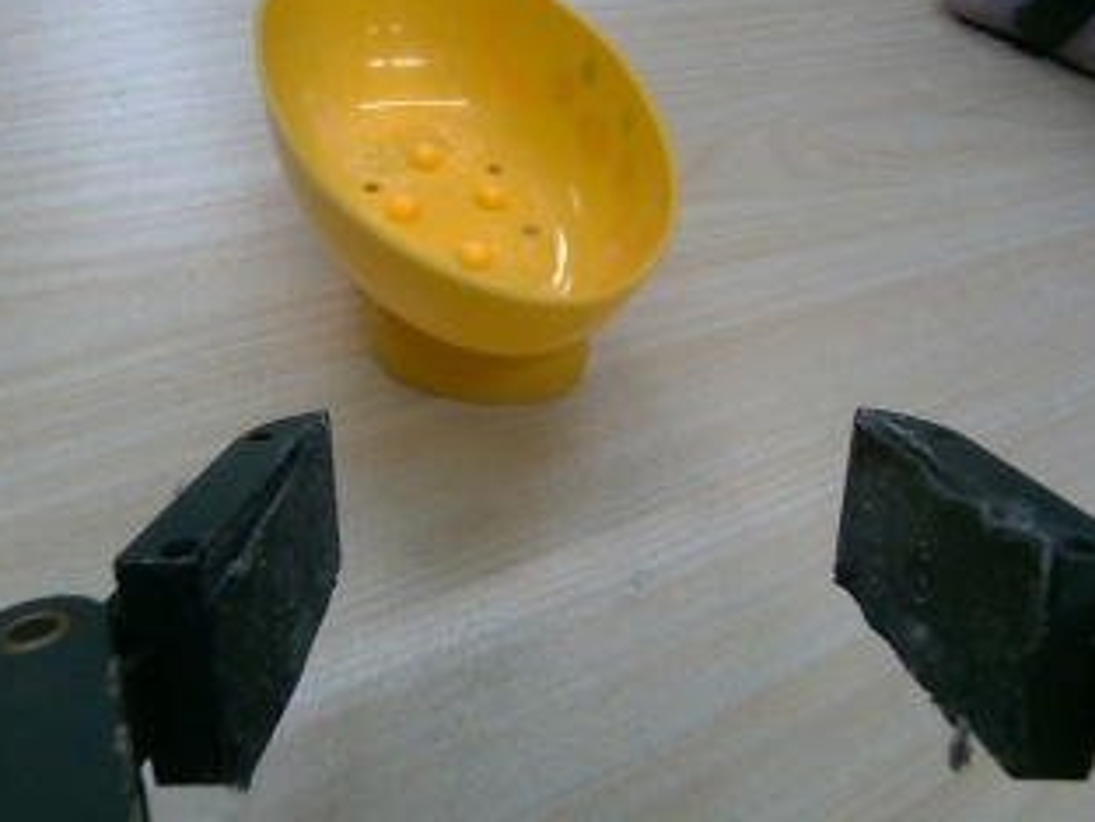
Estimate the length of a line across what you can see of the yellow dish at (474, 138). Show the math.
Real size ≈ 7.1 cm
Opposite edges: (299, 192), (673, 192)
Size in pixels = 673 - 299 = 374 px
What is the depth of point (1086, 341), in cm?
23.0
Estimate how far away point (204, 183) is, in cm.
20.4
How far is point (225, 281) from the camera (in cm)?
18.4
